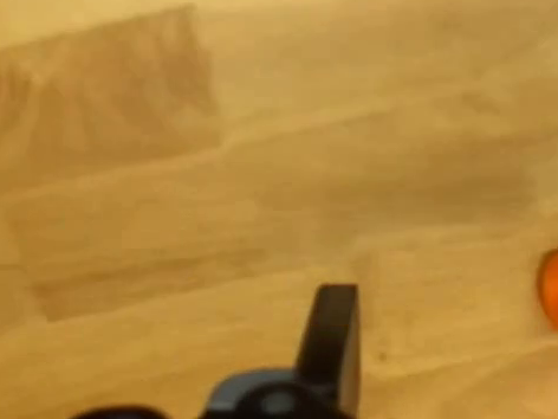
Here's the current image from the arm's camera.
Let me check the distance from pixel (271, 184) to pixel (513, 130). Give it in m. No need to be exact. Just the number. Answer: 0.13
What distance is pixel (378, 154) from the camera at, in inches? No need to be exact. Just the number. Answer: 18
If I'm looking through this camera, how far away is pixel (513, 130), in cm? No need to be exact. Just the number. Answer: 45
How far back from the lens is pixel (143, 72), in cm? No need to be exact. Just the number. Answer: 48
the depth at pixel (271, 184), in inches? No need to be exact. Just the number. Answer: 19
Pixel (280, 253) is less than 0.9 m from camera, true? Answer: Yes
